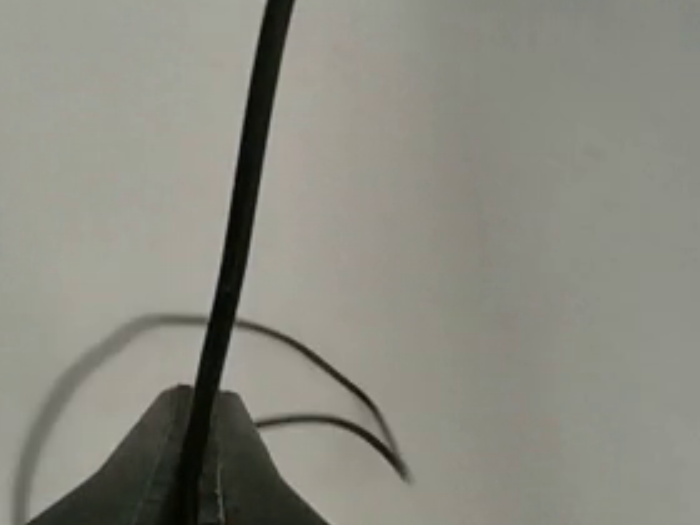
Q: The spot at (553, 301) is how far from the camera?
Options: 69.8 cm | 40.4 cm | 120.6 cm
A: 40.4 cm
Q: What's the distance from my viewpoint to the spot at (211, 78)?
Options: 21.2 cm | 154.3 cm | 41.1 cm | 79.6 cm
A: 41.1 cm
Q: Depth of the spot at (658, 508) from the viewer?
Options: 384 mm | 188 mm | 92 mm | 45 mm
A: 384 mm
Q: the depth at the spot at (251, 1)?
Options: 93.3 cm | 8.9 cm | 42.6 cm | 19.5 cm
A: 42.6 cm
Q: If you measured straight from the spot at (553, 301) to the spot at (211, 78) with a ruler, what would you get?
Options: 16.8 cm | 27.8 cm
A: 16.8 cm
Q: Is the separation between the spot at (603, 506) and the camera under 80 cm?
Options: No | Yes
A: Yes
